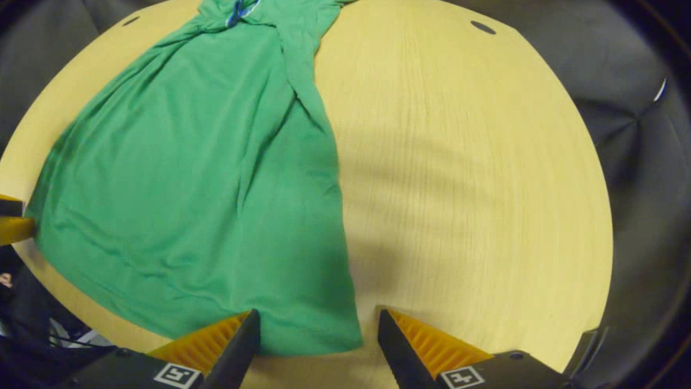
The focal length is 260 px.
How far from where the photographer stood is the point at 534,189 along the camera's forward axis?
0.184m

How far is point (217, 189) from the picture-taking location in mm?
150

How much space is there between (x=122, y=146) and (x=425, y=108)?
0.268 m

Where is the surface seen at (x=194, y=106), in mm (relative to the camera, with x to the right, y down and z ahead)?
(-127, -89, 176)

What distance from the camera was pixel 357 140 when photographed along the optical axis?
0.594ft

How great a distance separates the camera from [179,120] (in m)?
0.168

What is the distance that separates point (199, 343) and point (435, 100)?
26.5cm

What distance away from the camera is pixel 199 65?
200 millimetres

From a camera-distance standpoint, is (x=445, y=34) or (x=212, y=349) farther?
(x=445, y=34)

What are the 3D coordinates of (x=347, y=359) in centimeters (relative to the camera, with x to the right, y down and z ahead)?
(0.4, 11.2, 12.2)

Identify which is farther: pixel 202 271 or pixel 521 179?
pixel 521 179

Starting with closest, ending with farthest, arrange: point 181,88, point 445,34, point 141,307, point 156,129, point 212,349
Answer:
point 212,349
point 141,307
point 156,129
point 181,88
point 445,34

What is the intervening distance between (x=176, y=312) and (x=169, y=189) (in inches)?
3.79

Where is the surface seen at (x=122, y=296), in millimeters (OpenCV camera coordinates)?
(-154, 79, 109)

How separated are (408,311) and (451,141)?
149 mm

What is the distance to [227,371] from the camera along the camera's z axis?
0.240 ft

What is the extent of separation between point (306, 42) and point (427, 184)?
0.679ft

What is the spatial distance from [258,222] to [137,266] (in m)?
0.097

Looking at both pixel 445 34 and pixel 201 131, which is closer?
pixel 201 131

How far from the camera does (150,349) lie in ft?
0.340

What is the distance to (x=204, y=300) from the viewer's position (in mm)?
124

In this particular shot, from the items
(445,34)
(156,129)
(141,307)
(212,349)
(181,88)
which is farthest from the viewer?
(445,34)

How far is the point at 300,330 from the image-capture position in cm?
12.3
